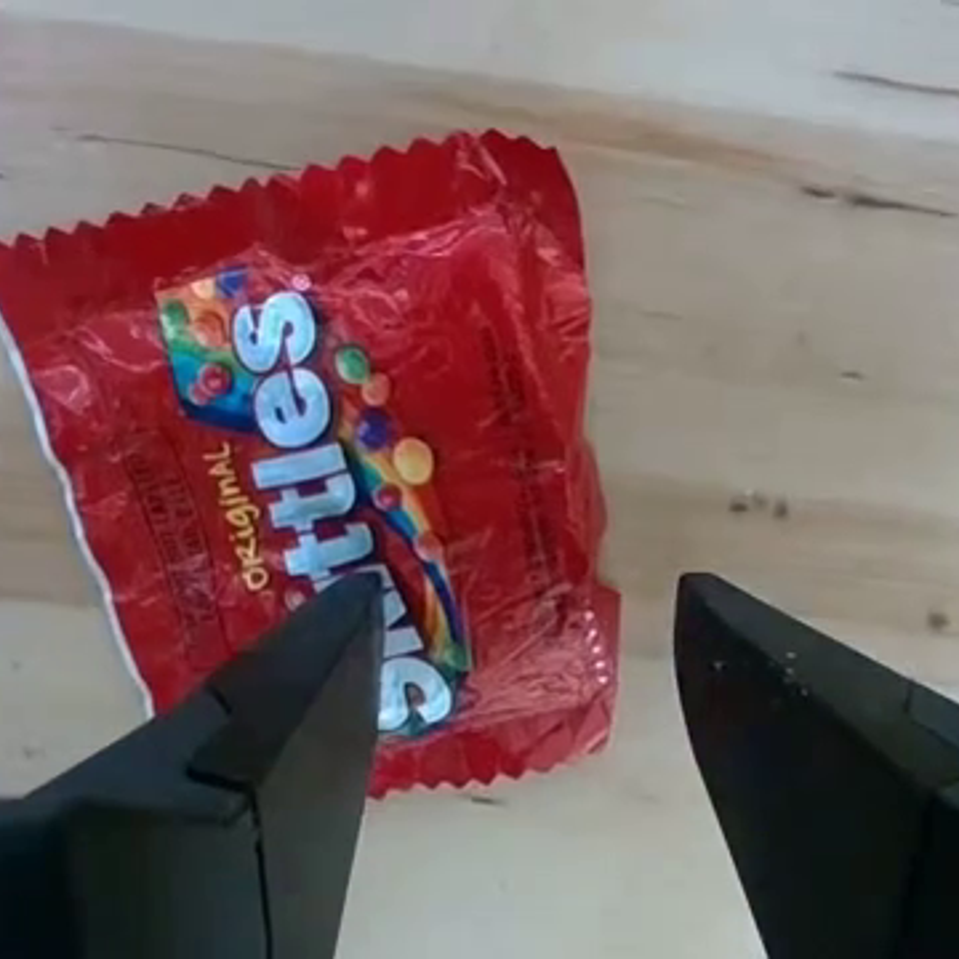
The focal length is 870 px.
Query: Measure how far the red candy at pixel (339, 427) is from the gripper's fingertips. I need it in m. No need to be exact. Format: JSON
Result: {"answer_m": 0.04}
